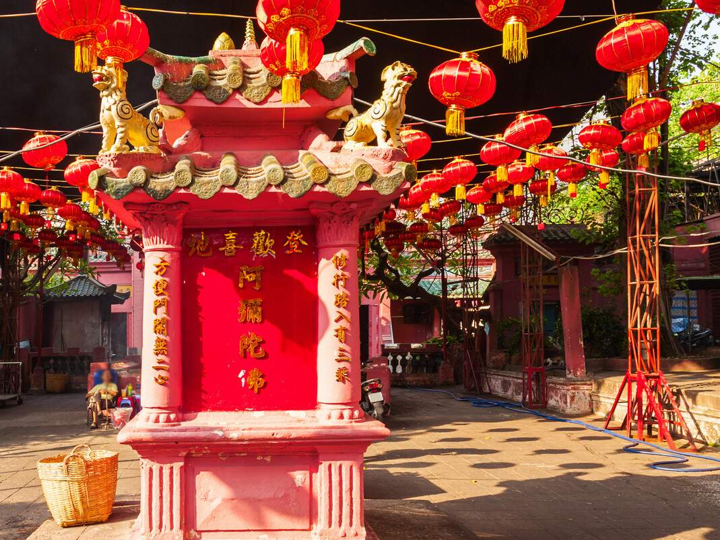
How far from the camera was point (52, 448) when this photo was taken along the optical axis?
11922 mm

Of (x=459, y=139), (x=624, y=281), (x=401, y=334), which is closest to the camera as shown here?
(x=459, y=139)

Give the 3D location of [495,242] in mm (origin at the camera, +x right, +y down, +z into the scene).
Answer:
(5284, -1048, 27589)

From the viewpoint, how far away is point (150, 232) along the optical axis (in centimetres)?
535

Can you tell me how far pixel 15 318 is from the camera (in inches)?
916

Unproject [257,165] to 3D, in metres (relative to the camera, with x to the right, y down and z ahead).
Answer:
(-0.85, -0.84, 5.48)

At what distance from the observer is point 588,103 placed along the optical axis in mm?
12397

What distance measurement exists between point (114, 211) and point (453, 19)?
594cm

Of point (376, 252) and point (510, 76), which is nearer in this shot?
point (510, 76)

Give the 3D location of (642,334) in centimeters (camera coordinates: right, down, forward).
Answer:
(519, 123, 1303)

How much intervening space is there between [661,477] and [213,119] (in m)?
8.43

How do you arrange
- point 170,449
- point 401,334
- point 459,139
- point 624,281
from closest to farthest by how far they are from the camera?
point 170,449
point 459,139
point 624,281
point 401,334

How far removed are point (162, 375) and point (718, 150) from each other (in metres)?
29.4

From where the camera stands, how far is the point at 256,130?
595cm

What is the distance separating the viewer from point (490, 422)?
16066 mm

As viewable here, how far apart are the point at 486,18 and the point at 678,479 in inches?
292

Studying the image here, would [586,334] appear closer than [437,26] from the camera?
No

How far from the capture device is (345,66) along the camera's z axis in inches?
230

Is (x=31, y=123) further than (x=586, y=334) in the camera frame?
No

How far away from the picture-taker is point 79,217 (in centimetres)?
1501

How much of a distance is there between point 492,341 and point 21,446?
1713 cm

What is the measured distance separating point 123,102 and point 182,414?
2569mm

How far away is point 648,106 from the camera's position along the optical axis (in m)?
9.30
